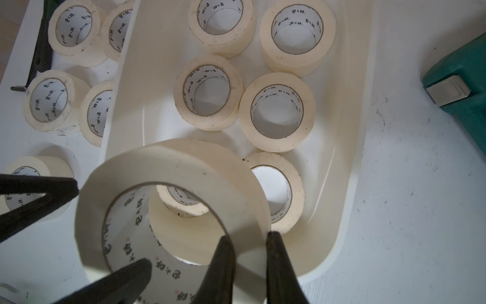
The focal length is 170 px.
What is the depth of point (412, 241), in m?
0.258
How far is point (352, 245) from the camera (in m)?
0.267
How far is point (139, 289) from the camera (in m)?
0.092
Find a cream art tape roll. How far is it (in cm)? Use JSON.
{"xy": [277, 91], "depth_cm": 28.7}
